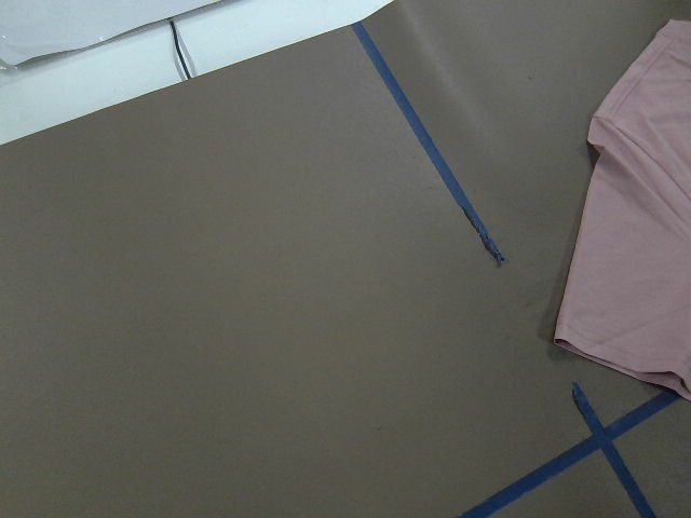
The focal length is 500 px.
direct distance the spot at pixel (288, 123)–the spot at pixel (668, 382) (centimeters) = 36
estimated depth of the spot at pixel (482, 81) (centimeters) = 45
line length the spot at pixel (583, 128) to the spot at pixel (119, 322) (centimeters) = 42
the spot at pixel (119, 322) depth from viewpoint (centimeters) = 36
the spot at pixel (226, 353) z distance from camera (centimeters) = 36
